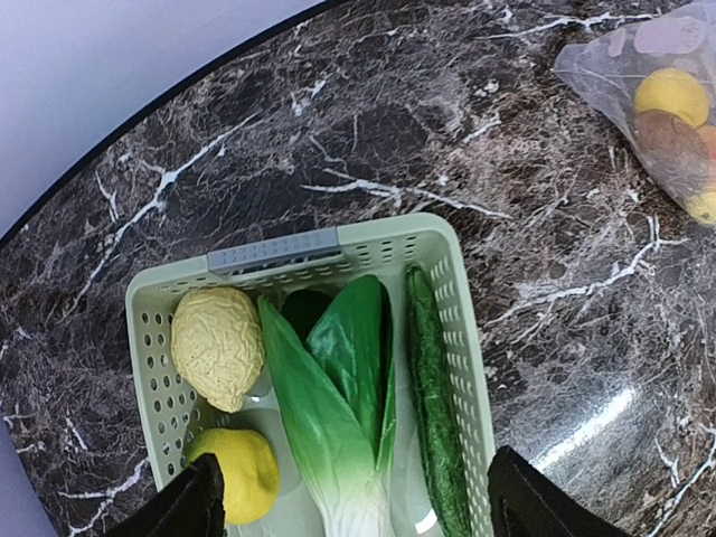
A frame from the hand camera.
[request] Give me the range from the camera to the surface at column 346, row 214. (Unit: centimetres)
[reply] 30.1 centimetres
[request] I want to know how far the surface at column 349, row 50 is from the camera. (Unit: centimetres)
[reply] 32.5 centimetres
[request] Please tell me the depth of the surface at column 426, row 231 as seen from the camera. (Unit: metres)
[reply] 0.208 metres
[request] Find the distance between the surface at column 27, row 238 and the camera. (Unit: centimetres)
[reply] 33.7 centimetres
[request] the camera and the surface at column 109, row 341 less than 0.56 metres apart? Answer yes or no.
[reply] yes
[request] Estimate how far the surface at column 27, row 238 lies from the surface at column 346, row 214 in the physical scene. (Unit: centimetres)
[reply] 37.4 centimetres
